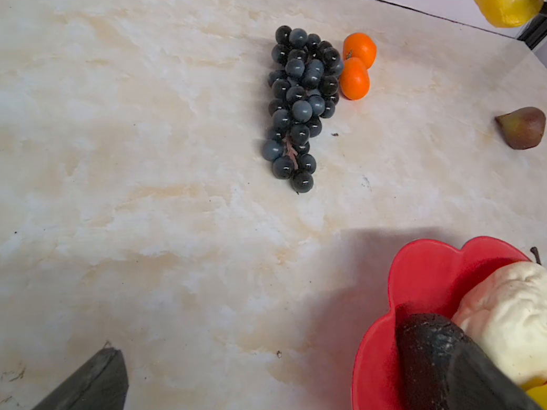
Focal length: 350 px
The approach depth from the fingertips to the crinkled yellow fruit at x=507, y=1 is about 269 mm.
The bowl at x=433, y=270 has a depth from the camera of 263 mm.
For alignment with the crinkled yellow fruit at x=507, y=1, the direction of travel is right.
For the arm to point straight at the crinkled yellow fruit at x=507, y=1, its up/down shift in the gripper's own frame is 72 mm up.
Measured sideways from the fingers, the position of the bowl is 113 mm to the right.
